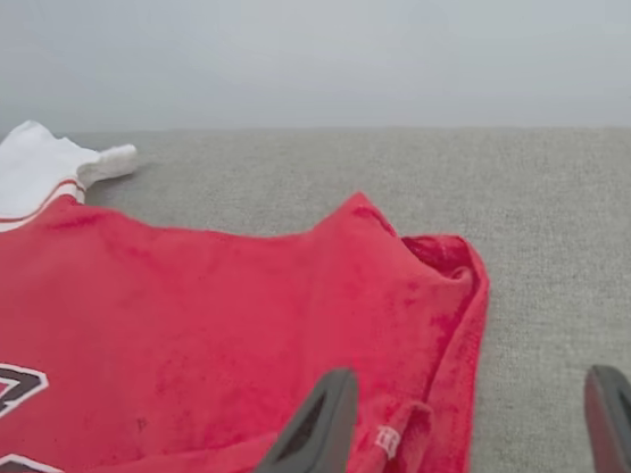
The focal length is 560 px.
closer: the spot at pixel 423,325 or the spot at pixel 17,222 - the spot at pixel 423,325
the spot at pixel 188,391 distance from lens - 24 cm
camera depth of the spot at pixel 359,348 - 21 cm
